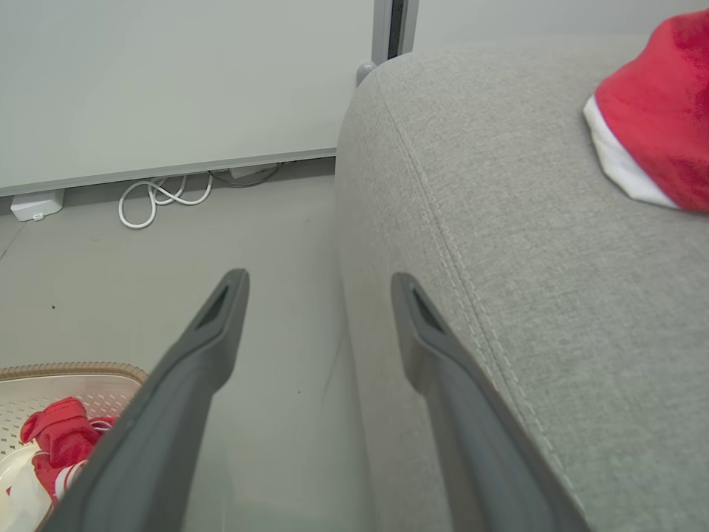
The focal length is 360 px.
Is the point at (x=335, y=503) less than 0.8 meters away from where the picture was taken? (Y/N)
Y.
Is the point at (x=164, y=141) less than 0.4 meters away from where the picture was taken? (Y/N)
N.
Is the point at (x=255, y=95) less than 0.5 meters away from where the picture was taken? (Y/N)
N.
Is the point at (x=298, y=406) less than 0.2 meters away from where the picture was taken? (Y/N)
N.
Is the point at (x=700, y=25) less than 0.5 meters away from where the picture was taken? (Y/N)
Y.
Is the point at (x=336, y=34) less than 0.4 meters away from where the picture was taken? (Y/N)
N.
